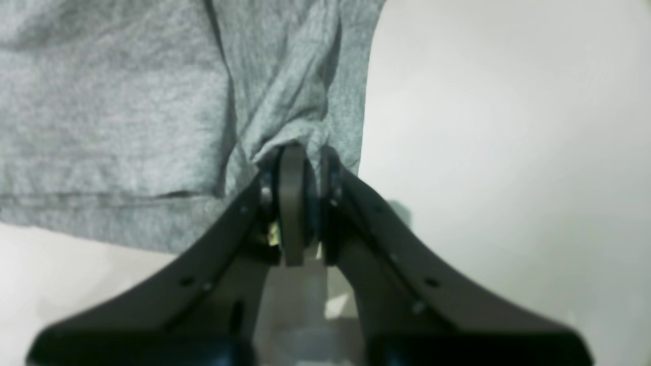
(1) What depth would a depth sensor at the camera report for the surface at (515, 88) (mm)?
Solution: approximately 110 millimeters
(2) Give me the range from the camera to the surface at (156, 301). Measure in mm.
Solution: approximately 52 millimeters
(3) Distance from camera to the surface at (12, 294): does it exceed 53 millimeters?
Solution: yep
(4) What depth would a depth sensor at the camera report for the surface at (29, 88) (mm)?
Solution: approximately 112 millimeters
